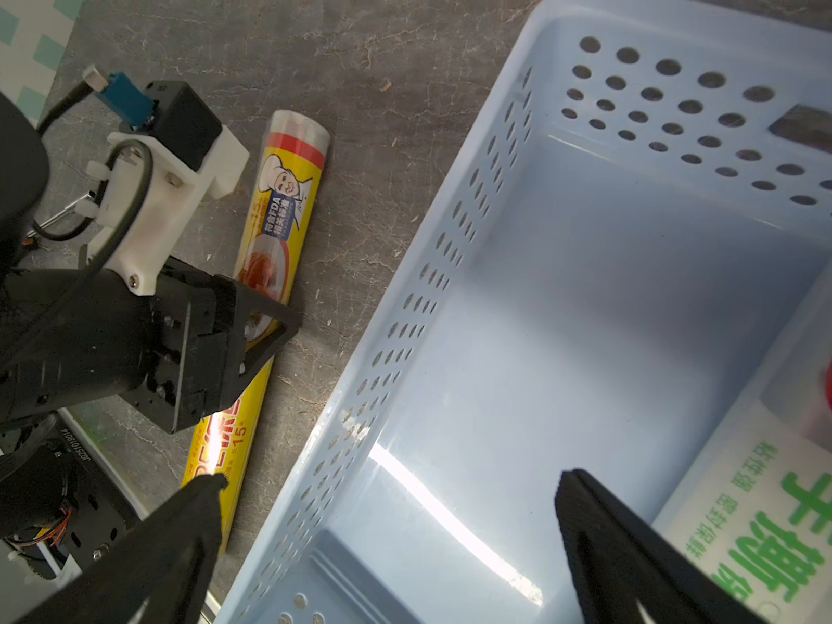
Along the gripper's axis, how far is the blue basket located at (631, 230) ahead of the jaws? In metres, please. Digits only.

0.129

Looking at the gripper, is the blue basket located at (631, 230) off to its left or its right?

right

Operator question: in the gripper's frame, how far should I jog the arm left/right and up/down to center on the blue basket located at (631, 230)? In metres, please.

0.134 right, 0.035 up

